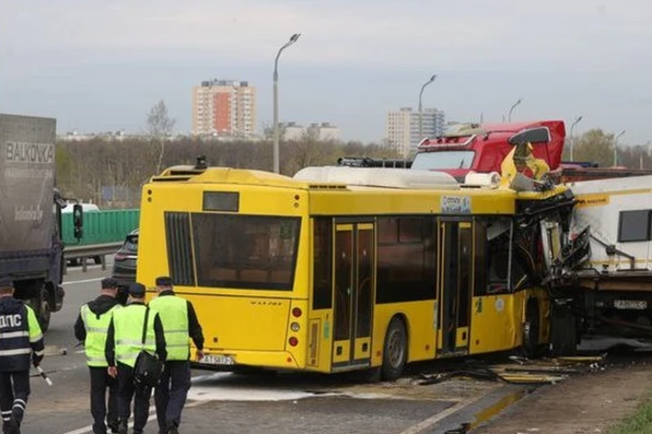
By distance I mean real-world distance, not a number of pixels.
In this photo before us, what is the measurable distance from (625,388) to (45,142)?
38.3ft

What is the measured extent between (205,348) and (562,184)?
862 centimetres

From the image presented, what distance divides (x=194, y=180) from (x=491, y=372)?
5.50 m

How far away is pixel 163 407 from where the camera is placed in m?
16.2

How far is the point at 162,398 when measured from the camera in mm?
16111

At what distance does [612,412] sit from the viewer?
18.3 meters

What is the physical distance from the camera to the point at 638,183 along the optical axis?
2408 centimetres

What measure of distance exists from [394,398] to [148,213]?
406 centimetres

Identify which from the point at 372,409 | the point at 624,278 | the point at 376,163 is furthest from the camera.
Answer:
the point at 376,163

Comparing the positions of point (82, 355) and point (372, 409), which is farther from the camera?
point (82, 355)

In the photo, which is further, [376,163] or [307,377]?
[376,163]

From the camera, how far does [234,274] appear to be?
1991 cm

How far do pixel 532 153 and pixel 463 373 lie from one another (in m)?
6.13

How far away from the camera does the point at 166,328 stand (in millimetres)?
15897

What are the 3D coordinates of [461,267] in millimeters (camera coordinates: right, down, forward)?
(1989, 740, 22886)

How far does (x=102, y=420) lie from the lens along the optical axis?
16000mm

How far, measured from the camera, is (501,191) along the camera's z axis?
952 inches

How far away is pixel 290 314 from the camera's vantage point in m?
19.5

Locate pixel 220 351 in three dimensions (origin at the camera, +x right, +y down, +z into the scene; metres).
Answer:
(-1.35, 1.72, 19.87)

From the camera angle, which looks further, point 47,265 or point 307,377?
point 47,265

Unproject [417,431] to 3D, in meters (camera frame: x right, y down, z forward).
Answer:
(1.01, 2.36, 17.10)

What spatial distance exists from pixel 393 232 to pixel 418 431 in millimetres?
4695

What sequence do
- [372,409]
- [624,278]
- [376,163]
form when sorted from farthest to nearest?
1. [376,163]
2. [624,278]
3. [372,409]
